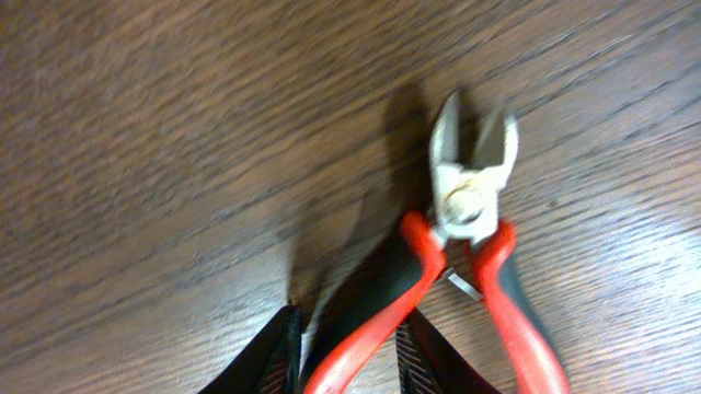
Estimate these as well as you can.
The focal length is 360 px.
**Question:** What's the distance from my viewpoint to the spot at pixel (225, 76)?
**Answer:** ~78 millimeters.

**Question:** the depth at the spot at pixel (425, 334)?
**Answer:** ~74 millimeters.

**Question:** What depth does the camera see the spot at pixel (338, 306) at?
**Answer:** ~97 millimeters.

**Question:** Would you say the spot at pixel (389, 328) sits under 38 millimeters away from the camera? Answer yes or no.
**Answer:** No.

**Question:** Say which is nearer to the lens: the spot at pixel (33, 358) or the spot at pixel (102, 108).
**Answer:** The spot at pixel (102, 108).

**Question:** What's the z-distance of the spot at pixel (670, 277) from the camera?
**Answer:** ~88 millimeters.

